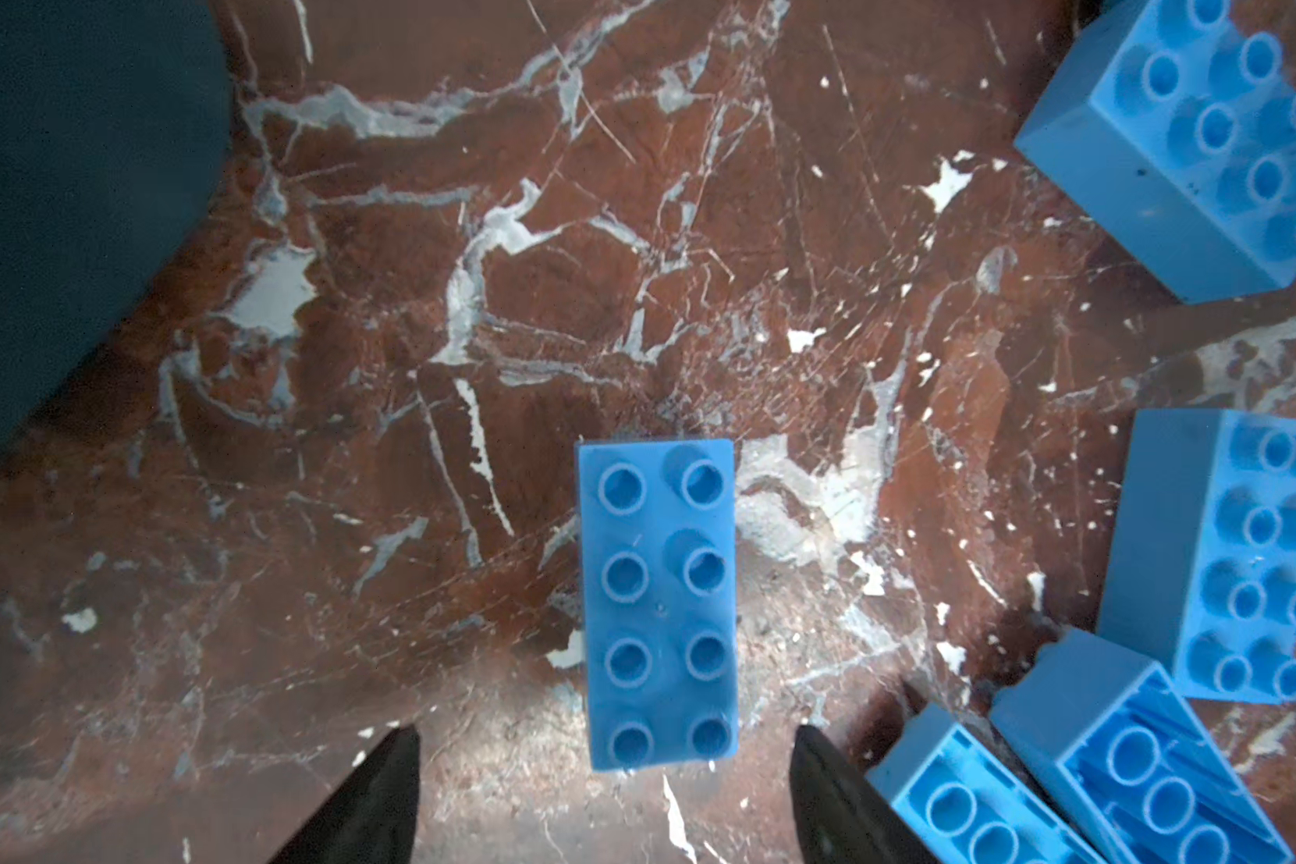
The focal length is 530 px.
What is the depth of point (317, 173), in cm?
11.1
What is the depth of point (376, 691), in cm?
12.1
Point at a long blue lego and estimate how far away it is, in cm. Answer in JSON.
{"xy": [659, 609], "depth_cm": 10.6}
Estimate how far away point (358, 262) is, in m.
0.11
